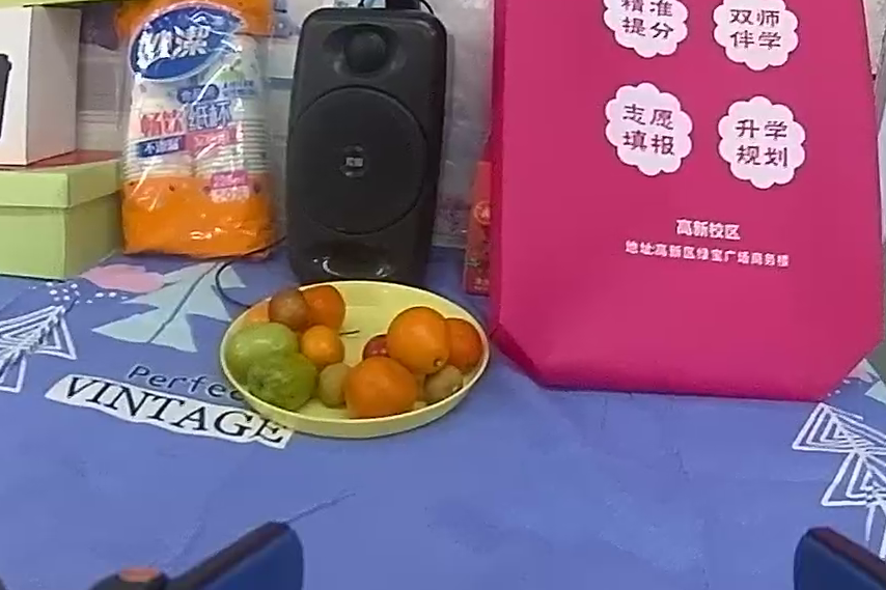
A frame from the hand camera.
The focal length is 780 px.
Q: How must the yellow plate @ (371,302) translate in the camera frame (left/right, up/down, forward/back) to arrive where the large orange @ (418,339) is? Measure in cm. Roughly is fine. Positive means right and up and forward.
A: (+6, -3, -12)
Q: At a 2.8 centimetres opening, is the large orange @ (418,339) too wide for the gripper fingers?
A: Yes.
